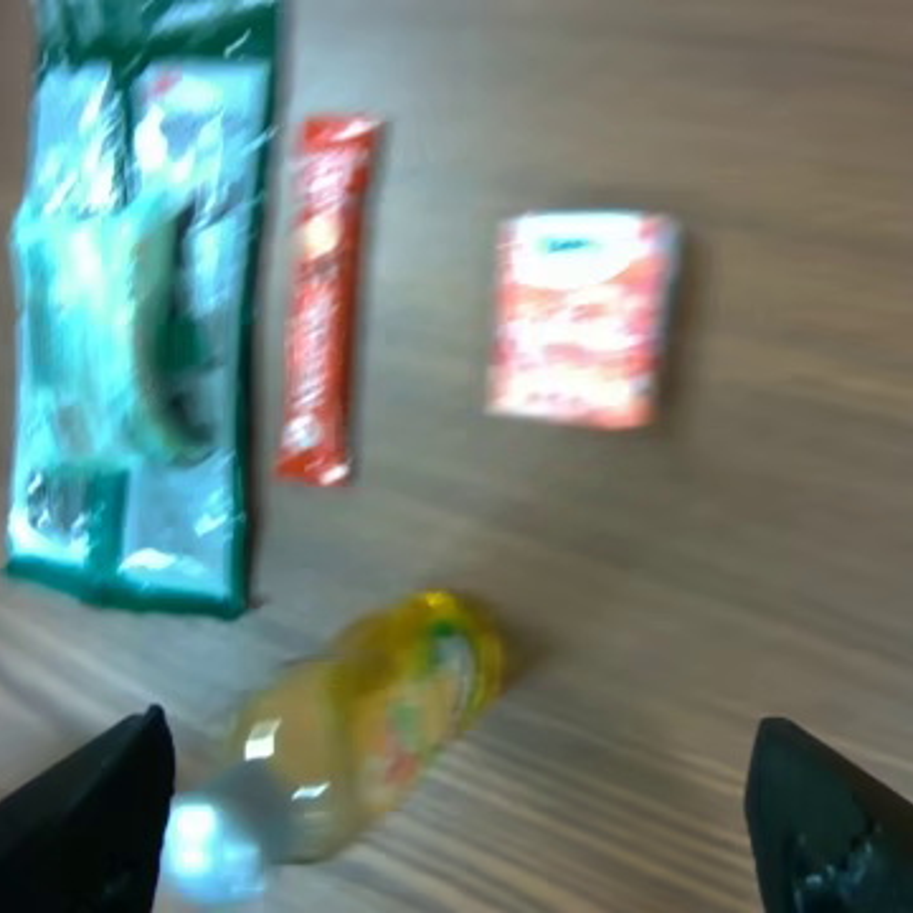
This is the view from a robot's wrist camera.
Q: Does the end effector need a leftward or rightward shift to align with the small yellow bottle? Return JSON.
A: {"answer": "left"}
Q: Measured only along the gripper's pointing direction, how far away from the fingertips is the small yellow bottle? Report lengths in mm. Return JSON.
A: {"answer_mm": 115}
